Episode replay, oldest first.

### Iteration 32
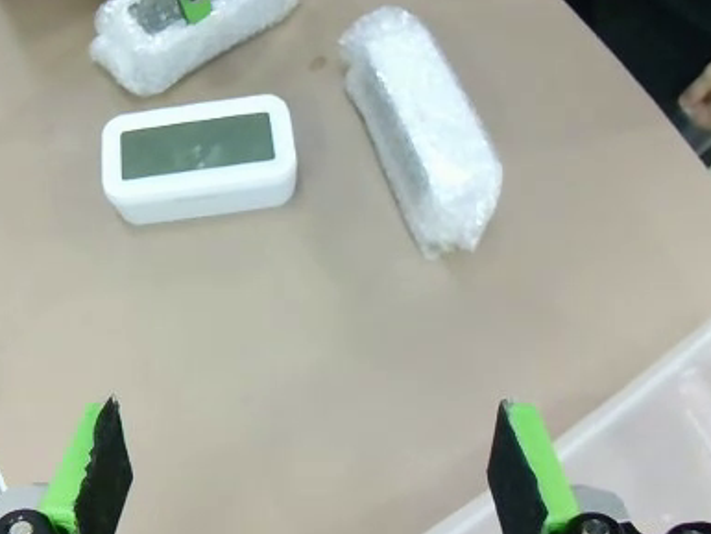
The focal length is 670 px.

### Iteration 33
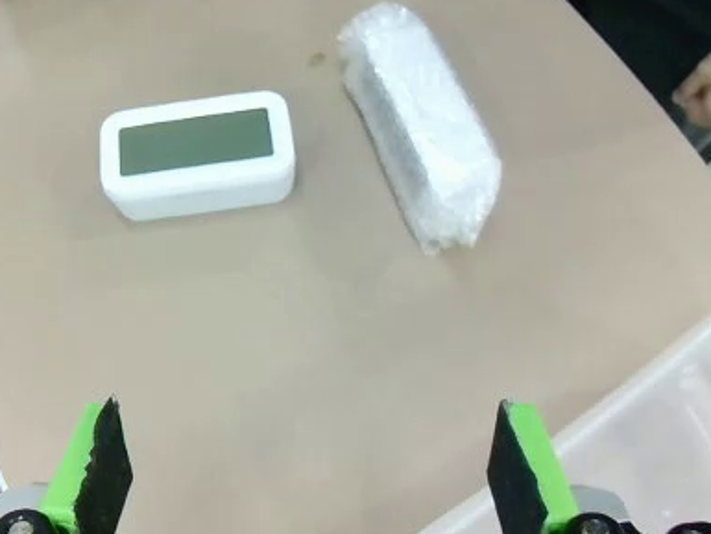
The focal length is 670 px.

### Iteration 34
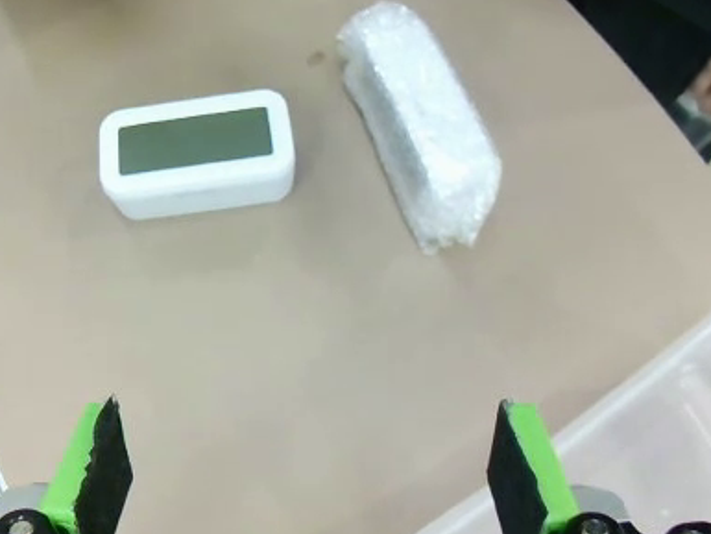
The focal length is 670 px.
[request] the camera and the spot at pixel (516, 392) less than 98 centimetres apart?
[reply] yes
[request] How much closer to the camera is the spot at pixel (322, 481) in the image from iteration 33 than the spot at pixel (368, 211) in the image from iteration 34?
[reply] 6 centimetres
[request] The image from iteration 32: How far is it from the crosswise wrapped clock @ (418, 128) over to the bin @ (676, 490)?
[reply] 27 centimetres
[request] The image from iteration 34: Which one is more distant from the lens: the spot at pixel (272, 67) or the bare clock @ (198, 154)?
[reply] the spot at pixel (272, 67)
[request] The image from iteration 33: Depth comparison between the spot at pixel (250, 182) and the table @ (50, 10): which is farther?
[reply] the table @ (50, 10)
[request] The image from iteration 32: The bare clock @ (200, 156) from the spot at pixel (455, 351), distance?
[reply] 20 centimetres
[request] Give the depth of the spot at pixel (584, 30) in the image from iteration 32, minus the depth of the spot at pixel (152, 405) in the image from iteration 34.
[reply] 10 centimetres
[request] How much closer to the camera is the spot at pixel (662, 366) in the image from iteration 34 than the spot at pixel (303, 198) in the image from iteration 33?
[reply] 8 centimetres
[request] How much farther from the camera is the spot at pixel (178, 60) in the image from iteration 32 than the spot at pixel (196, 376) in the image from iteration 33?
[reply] 6 centimetres
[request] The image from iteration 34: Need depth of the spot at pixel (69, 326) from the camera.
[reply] 41 centimetres
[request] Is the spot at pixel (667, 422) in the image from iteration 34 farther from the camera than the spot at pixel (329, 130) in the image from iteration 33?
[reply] no
